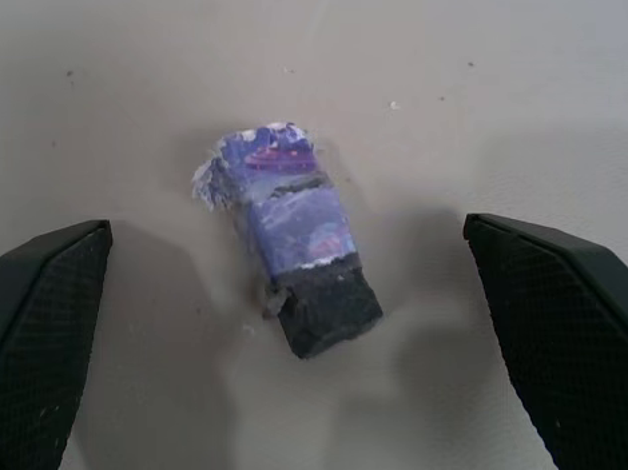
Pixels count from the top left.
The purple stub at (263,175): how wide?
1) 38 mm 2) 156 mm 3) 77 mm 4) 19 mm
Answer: 4
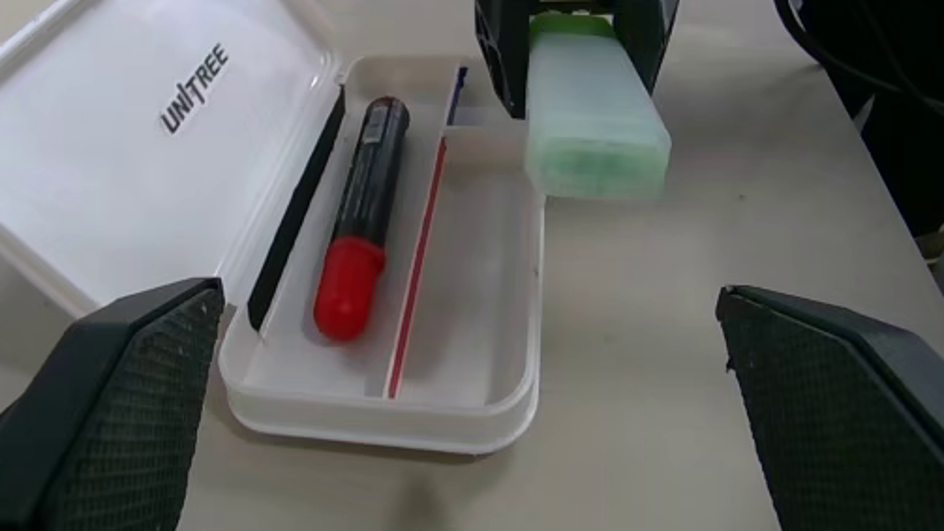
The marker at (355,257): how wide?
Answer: 16 mm.
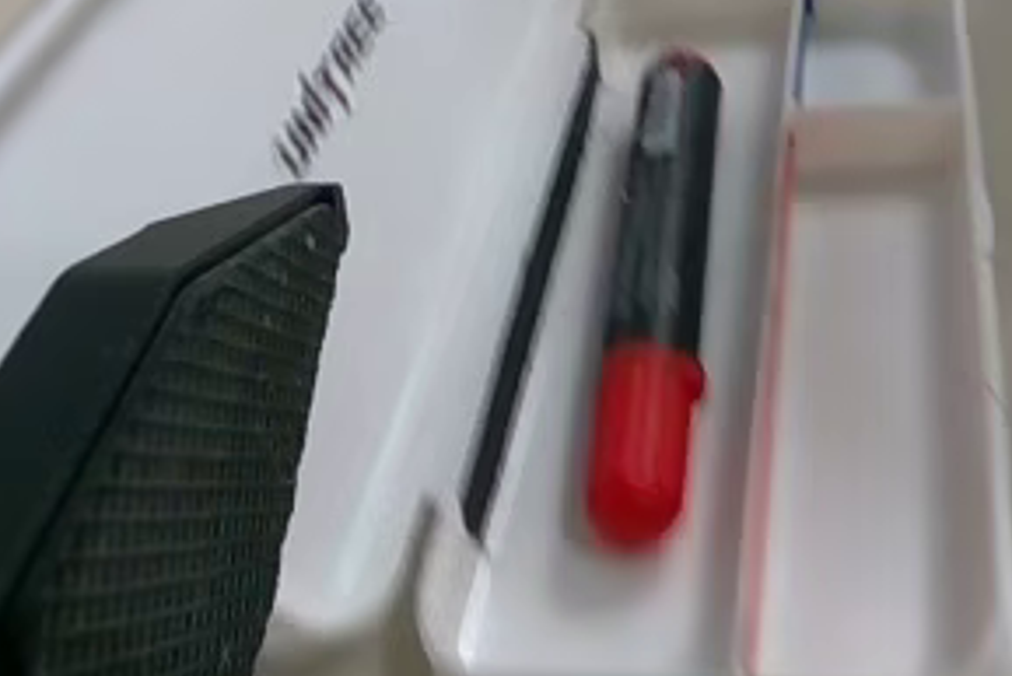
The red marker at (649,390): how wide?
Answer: 16 mm.
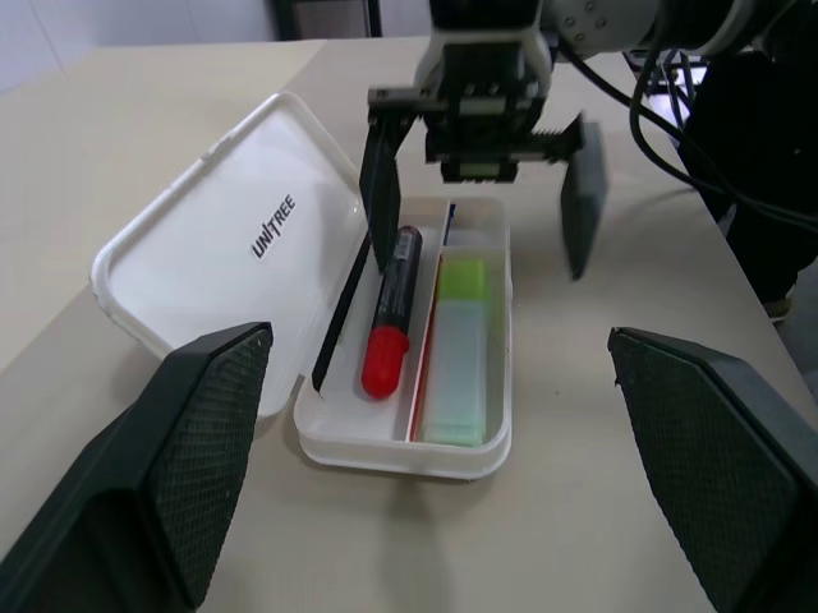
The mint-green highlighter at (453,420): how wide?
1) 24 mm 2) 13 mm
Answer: 1
